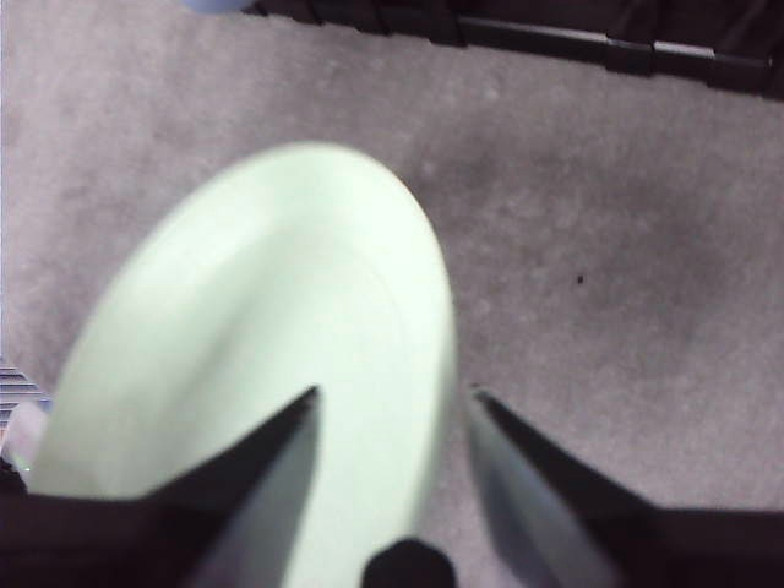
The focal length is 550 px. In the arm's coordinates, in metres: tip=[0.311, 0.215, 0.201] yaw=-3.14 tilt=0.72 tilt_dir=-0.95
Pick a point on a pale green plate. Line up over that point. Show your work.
Pale green plate: at (295, 276)
Spot straight below the gripper: (424, 399)
Error right in the picture ≈ -0.080 m
Error up in the picture ≈ 0.051 m
Picture right, in the arm's axes = (cos(yaw), sin(yaw)) = (cos(-3.14), sin(-3.14)) = (-1.000, -0.002)
Picture up, in the arm's axes = (-sin(yaw), cos(yaw)) = (0.002, -1.000)
Move = error right × picture right + error up × picture up = -0.080 × (-1.000, -0.002) + 0.051 × (0.002, -1.000) = (0.080, -0.051) m
New position = tip + move = (0.311, 0.215) + (0.080, -0.051) = (0.391, 0.164) m
Distance to move = √(0.080² + (-0.051)²) = 0.095 m
Lined up already (within 0.02 m)? 0.095 ≥ 0.02, so no
